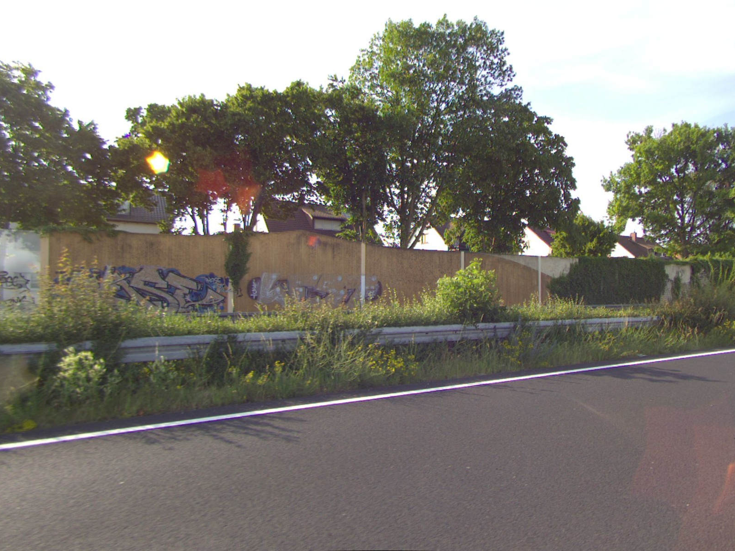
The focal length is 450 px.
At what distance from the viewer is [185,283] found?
17.6 m

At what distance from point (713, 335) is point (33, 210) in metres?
24.2

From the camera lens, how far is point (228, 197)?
22234 mm

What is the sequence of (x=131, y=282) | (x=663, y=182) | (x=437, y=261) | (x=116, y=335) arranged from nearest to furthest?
(x=116, y=335), (x=131, y=282), (x=437, y=261), (x=663, y=182)

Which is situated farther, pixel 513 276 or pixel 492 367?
pixel 513 276

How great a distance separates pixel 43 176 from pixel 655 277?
1464 inches

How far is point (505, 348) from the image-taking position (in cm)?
843

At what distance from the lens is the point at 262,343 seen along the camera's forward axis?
21.9 feet

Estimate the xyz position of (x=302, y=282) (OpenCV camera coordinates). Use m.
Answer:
(-2.80, 0.30, 19.90)

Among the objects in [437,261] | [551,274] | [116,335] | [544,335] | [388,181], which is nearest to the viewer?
[116,335]

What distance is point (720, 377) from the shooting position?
271 inches

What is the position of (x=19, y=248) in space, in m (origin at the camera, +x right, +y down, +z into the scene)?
(-24.03, -1.76, 32.19)

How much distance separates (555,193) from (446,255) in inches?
519

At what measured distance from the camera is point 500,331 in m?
8.95

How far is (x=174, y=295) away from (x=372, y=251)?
347 inches

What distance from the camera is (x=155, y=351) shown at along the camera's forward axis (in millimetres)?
6000

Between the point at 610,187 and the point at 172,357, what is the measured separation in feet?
164

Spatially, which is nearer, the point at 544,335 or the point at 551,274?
the point at 544,335

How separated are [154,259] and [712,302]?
18316 millimetres

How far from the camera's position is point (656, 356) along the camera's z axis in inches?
338

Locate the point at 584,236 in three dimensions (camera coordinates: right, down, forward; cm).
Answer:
(1459, -254, 2993)

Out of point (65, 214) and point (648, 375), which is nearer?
point (648, 375)

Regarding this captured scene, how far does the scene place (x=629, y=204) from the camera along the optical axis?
47020 millimetres
